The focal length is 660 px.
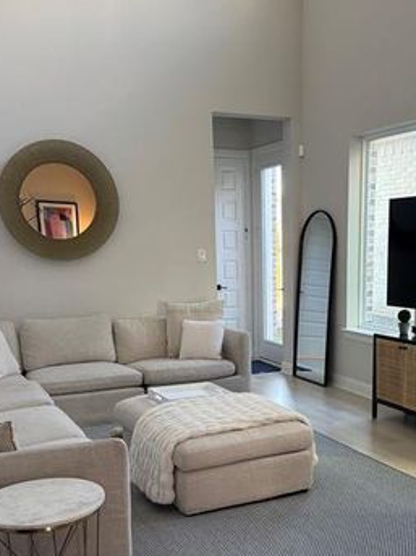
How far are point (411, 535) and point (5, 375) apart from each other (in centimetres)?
318

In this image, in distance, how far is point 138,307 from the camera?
6125 mm

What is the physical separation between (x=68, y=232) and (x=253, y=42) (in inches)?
99.3

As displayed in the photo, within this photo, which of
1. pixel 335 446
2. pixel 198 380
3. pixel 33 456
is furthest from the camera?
pixel 198 380

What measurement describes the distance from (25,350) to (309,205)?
305 centimetres

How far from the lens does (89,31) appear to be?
595cm

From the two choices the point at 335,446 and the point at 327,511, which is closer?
the point at 327,511

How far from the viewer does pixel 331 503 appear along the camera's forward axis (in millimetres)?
3313

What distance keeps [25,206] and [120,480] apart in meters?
3.67

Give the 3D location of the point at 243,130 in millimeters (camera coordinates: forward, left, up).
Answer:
(7698, -417, 1653)

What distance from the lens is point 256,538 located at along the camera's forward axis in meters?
2.94

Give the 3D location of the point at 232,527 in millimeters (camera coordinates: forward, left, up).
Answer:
(3077, -116, -1211)

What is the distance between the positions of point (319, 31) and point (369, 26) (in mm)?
827

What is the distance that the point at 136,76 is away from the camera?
241 inches

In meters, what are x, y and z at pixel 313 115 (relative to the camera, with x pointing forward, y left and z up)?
(6.49, -1.02, 1.54)

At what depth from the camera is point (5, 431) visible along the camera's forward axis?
2478 millimetres

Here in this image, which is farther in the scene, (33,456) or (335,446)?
(335,446)

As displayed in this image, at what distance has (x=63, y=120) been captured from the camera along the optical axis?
589 cm

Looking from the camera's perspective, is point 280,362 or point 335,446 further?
point 280,362

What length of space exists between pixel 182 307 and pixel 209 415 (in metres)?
2.38

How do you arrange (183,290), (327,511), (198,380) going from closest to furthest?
(327,511) < (198,380) < (183,290)

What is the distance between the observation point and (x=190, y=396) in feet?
14.0

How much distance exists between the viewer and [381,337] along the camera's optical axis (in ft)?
15.9
